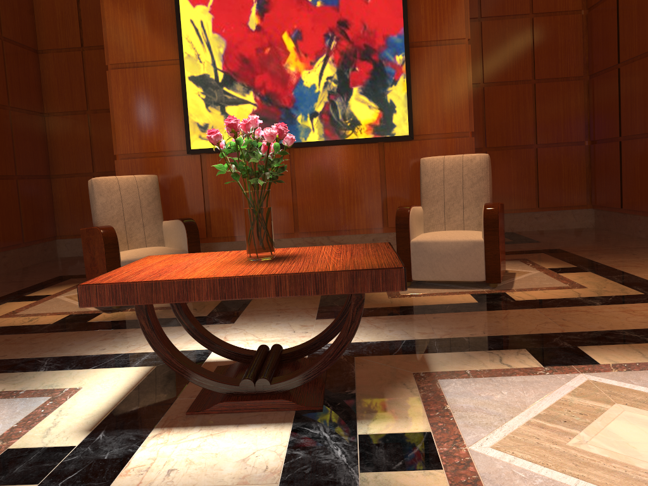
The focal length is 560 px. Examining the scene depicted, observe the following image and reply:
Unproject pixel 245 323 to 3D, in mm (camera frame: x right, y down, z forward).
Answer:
(-475, 627, 3408)

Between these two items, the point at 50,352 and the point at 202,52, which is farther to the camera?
the point at 202,52

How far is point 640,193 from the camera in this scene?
5855 millimetres

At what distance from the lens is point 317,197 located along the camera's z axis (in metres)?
5.01

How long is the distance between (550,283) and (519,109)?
3599 millimetres

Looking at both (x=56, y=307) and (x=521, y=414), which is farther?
(x=56, y=307)

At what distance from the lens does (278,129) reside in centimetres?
223

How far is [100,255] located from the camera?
4.03 m

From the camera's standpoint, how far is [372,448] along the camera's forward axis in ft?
5.81

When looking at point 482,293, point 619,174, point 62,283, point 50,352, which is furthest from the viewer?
point 619,174

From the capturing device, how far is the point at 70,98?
7227 mm

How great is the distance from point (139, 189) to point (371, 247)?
106 inches

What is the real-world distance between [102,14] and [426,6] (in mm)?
2859

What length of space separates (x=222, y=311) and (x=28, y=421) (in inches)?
67.1

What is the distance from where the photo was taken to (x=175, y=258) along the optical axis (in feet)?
8.33

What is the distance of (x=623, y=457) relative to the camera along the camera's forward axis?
1.63m

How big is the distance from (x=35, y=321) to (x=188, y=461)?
258cm

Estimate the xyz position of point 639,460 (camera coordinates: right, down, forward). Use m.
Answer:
(0.90, 0.69, 1.60)

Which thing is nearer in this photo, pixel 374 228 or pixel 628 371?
pixel 628 371

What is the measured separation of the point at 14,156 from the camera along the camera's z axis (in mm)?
6587

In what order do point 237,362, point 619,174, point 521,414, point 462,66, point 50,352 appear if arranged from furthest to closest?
1. point 619,174
2. point 462,66
3. point 50,352
4. point 237,362
5. point 521,414

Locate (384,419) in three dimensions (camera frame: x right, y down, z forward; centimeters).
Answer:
(21, 70, 197)

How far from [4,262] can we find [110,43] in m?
2.98
